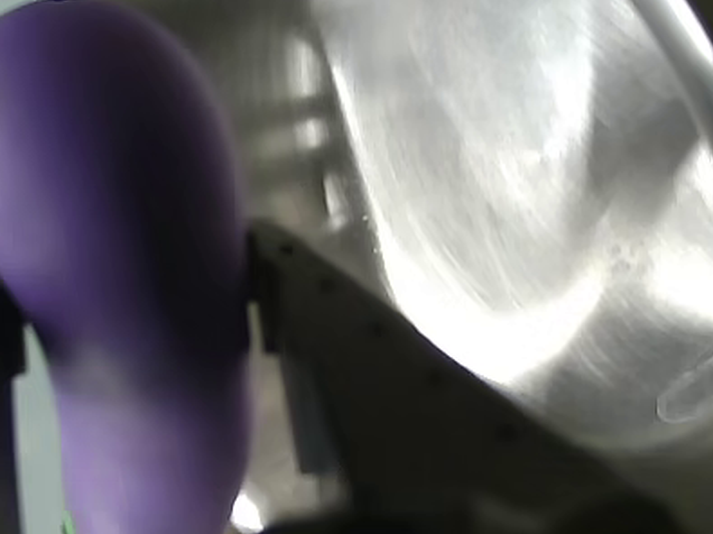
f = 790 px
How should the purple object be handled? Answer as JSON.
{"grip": "gentle but secure", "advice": "Close the gripper slowly around its smooth, rounded body and avoid squeezing hard."}
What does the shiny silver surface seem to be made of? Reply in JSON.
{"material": "metal"}
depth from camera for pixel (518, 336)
0.242 meters
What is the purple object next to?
The purple object is next to a shiny, silver-coloured metal surface.
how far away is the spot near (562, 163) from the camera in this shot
0.211 meters
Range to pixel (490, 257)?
0.240 meters
